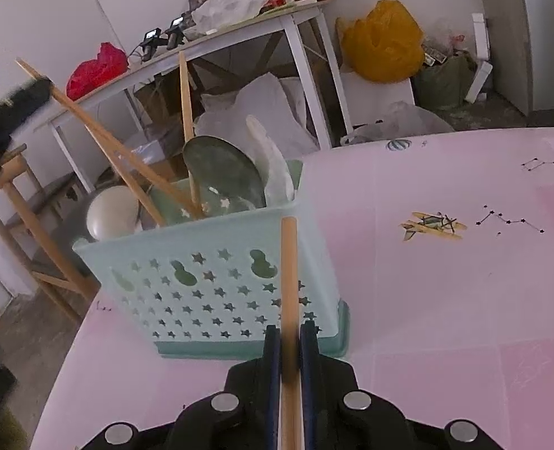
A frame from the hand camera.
Give me the range from the camera to the dark green spoon at column 224, row 172. Give it in cm. Digits only.
Answer: 22.1
If I drew a straight line from the point at column 259, row 419 to the point at column 490, row 218, how long would it be, in cm? Digits only.
Answer: 33.3
What is the depth value of the point at column 397, row 262, in cm? Digits only.
Answer: 31.0
Estimate the true distance between the pale green utensil basket at column 202, row 278 and the pink table at column 488, row 307. Give it in cm. Digits only.
Answer: 22.2
camera to the point at column 259, row 419 distance pls
Give it in cm. Digits only.
Answer: 7.4
Give me the direct distance from the dark green spoon at column 224, row 172 to the point at column 258, row 426. Give it in cm. Digits only.
Answer: 17.2
In this image, is the pale green utensil basket at column 202, row 278 over 9 cm away from the camera? Answer yes or no.
Answer: yes
Of the two, the point at column 490, row 218 and the pink table at column 488, row 307, which is closest to the camera?
Answer: pink table at column 488, row 307
